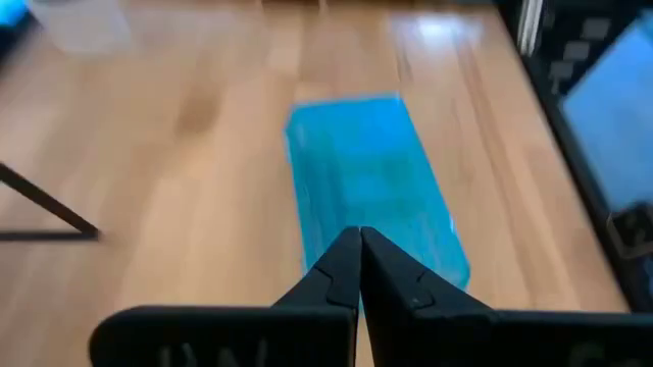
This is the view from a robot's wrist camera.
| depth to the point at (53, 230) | 32.0 centimetres |
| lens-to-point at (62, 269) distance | 30.1 centimetres |
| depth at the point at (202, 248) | 31.8 centimetres |
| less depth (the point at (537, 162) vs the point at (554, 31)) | the point at (537, 162) |
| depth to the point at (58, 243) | 31.3 centimetres |
